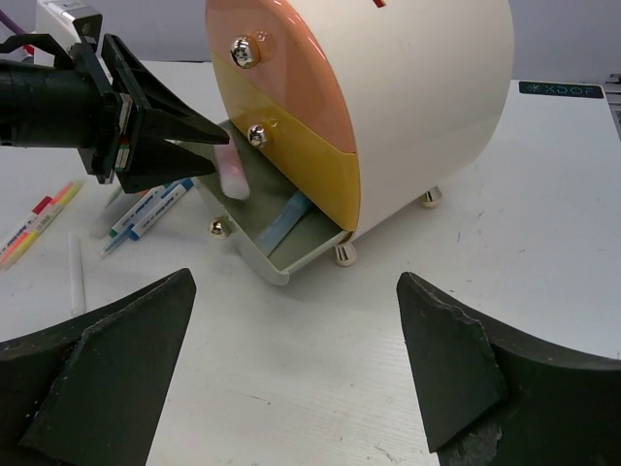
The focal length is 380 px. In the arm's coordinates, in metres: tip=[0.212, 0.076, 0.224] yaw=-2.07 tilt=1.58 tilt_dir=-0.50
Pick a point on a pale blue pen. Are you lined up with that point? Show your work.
Pale blue pen: pixel (290, 214)
Going straight down, the gripper lands at: (332, 423)
Offset right in the picture ≈ -0.036 m
Offset up in the picture ≈ 0.193 m
Picture right, in the arm's axes = (cos(yaw), sin(yaw)) = (cos(-2.07), sin(-2.07)) = (-0.479, -0.878)
Picture up, in the arm's axes = (-sin(yaw), cos(yaw)) = (0.878, -0.479)
Move = offset right × picture right + offset up × picture up = -0.036 × (-0.479, -0.878) + 0.193 × (0.878, -0.479) = (0.187, -0.061) m
Goal = tip + move = (0.212, 0.076) + (0.187, -0.061) = (0.399, 0.015) m
Length of the move = √(0.187² + (-0.061)²) = 0.197 m
Lined up (within 0.02 m)? 0.197 ≥ 0.02, so no
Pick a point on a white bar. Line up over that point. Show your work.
White bar: pixel (76, 272)
Going straight down, the gripper lands at: (332, 423)
Offset right in the picture ≈ -0.291 m
Offset up in the picture ≈ 0.164 m
Picture right, in the arm's axes = (cos(yaw), sin(yaw)) = (cos(-2.07), sin(-2.07)) = (-0.479, -0.878)
Picture up, in the arm's axes = (-sin(yaw), cos(yaw)) = (0.878, -0.479)
Move = offset right × picture right + offset up × picture up = -0.291 × (-0.479, -0.878) + 0.164 × (0.878, -0.479) = (0.283, 0.177) m
Goal = tip + move = (0.212, 0.076) + (0.283, 0.177) = (0.495, 0.253) m
Length of the move = √(0.283² + 0.177²) = 0.334 m
Lined up to begin with (within 0.02 m)? 0.334 ≥ 0.02, so no
